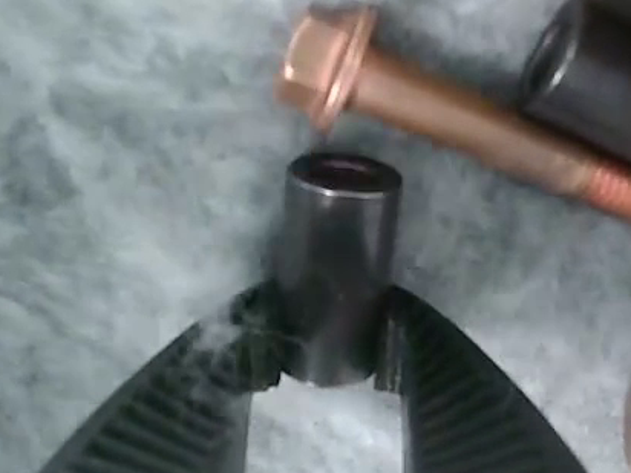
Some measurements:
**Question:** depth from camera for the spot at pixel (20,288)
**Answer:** Approximately 13 cm.

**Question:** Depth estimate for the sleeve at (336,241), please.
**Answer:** 11 cm, roughly.

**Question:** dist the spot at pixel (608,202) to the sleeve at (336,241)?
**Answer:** roughly 4 cm

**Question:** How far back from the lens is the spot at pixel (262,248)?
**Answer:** 13 cm or so.

